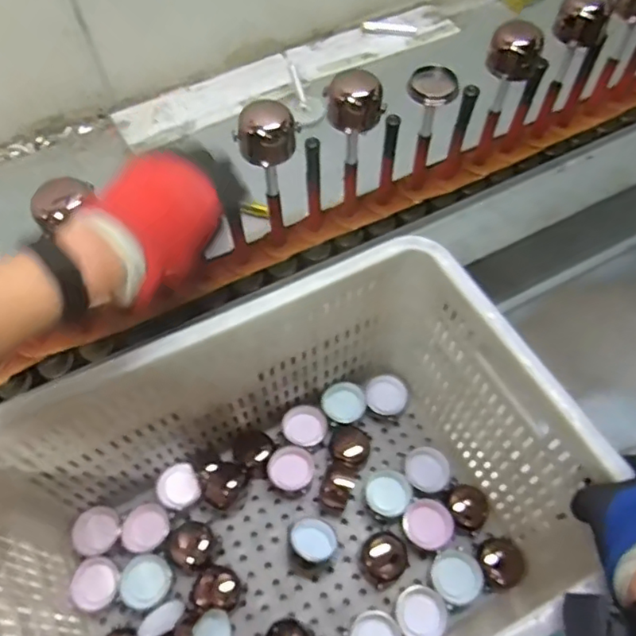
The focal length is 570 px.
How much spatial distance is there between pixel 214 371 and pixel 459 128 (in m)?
0.416

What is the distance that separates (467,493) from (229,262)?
0.428 meters

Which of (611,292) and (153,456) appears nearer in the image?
(153,456)

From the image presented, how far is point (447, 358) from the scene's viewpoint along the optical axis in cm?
64.8

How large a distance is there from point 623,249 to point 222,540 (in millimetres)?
783

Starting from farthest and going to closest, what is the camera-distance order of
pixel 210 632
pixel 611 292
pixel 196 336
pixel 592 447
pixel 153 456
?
pixel 611 292 > pixel 153 456 > pixel 210 632 > pixel 196 336 > pixel 592 447

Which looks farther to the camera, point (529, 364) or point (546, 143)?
point (546, 143)

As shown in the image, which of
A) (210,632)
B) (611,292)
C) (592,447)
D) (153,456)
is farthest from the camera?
(611,292)

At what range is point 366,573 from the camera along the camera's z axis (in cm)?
68.6

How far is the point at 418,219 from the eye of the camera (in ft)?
2.556

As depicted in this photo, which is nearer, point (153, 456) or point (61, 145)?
point (153, 456)

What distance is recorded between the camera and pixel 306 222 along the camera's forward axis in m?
0.729

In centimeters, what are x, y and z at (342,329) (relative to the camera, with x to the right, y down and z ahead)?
(2.8, 1.4, 66.4)

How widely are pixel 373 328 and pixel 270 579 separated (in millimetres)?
326

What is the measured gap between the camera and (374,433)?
0.784 m

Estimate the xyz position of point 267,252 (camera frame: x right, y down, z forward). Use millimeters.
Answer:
(-64, -82, 718)

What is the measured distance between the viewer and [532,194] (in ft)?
2.584

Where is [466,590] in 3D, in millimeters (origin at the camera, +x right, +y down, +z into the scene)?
(171, 314, 657)

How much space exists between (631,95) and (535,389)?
58.6 cm

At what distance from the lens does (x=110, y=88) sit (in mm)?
862

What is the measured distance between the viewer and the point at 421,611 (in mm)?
649

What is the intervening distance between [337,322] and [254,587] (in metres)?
0.333

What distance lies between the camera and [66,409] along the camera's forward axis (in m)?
0.527
